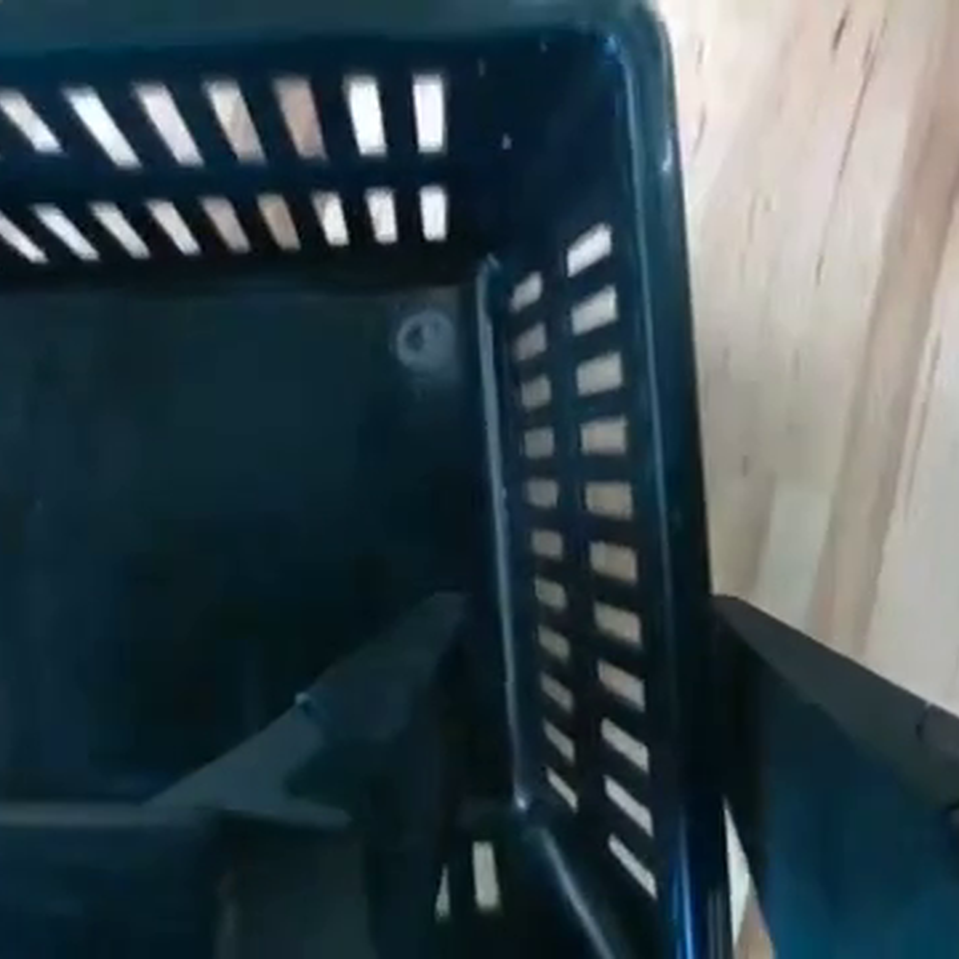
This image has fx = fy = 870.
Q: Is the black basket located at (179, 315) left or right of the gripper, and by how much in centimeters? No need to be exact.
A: left 6
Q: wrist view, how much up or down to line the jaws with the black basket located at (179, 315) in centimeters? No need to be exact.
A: up 4
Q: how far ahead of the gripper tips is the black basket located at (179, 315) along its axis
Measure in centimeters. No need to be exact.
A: 3
